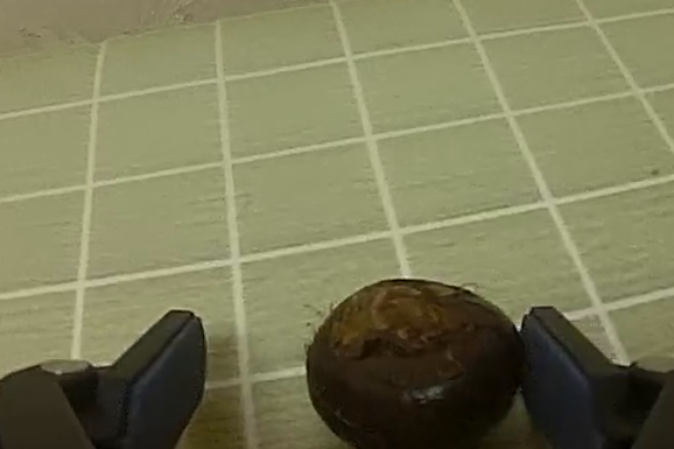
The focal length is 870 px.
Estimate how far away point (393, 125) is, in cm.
22.7
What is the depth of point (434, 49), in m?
0.253
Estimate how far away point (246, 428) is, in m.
0.158
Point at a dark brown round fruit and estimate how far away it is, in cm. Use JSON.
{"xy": [412, 373], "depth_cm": 13.1}
